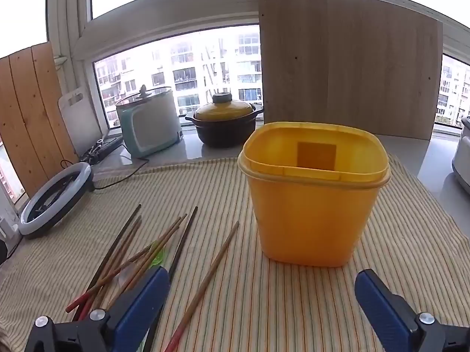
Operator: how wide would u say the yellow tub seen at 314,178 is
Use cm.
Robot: 11.5 centimetres
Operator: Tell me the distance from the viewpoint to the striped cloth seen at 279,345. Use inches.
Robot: 7.8 inches
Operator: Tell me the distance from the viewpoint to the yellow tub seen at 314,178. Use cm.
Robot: 17.6 centimetres
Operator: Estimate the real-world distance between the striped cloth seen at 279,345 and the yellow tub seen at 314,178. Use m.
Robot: 0.165 metres
